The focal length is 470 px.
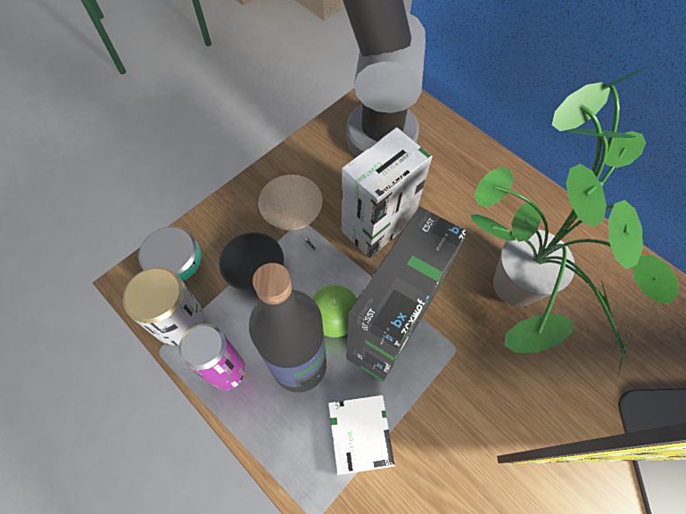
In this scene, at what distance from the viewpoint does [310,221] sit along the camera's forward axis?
747 millimetres

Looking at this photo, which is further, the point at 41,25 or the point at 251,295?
the point at 41,25

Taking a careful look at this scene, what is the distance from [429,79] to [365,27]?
38.9 cm

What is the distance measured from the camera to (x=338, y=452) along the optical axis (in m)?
0.58

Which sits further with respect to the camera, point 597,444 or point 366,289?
point 366,289

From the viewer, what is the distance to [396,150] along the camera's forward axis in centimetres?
60.8

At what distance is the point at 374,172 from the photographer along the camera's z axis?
1.943 feet

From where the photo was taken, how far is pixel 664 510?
1.874 feet

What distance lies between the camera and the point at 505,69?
798 millimetres

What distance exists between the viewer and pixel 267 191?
2.530 ft

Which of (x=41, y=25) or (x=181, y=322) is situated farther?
(x=41, y=25)

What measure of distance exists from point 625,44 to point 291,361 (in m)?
0.60

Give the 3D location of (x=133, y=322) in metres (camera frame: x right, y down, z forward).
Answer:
(-0.303, 0.095, 0.677)

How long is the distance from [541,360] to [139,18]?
88.95 inches

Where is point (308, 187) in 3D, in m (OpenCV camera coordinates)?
(-0.057, -0.114, 0.775)

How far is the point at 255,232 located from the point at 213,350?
0.23 meters

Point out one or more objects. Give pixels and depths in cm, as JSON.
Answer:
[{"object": "coaster", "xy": [290, 202], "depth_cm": 76.2}, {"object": "box", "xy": [400, 292], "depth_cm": 48.4}, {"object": "bottle", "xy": [287, 330], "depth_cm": 44.1}, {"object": "can", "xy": [162, 305], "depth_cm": 57.2}]

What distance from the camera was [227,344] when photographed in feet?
1.78
